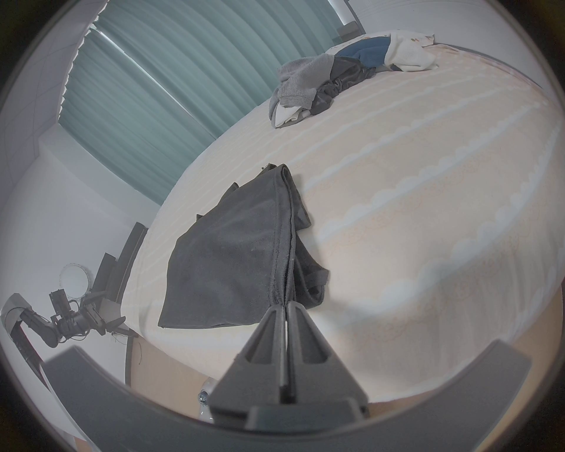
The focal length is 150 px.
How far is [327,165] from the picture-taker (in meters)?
0.187

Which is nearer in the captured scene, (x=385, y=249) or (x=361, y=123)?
(x=385, y=249)

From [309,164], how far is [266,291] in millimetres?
176

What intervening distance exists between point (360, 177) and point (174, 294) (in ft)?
1.068

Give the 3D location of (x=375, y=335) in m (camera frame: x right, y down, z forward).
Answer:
(0.062, 0.072, 0.078)

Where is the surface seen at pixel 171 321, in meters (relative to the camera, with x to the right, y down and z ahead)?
(-0.182, 0.156, 0.191)

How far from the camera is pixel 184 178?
102.4 cm

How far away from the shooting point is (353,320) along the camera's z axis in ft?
0.298

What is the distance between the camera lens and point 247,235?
166mm

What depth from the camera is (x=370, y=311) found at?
0.287 ft

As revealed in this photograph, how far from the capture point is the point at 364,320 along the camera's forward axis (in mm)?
87

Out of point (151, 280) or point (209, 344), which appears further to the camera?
point (151, 280)

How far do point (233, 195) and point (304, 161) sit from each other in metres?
0.118

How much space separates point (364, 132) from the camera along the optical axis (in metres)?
0.179

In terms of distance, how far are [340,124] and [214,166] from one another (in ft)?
1.646

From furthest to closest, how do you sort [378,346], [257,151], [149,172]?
1. [149,172]
2. [257,151]
3. [378,346]

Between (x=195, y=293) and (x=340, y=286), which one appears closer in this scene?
(x=340, y=286)

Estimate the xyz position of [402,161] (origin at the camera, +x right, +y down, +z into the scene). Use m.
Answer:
(0.125, -0.067, 0.126)

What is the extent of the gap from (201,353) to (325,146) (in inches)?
13.26

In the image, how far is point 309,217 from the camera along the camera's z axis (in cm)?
16.1

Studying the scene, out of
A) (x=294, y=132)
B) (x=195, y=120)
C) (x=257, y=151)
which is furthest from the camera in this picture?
(x=195, y=120)

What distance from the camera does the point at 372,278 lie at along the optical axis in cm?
9.8

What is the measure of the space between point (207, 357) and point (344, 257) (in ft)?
0.649
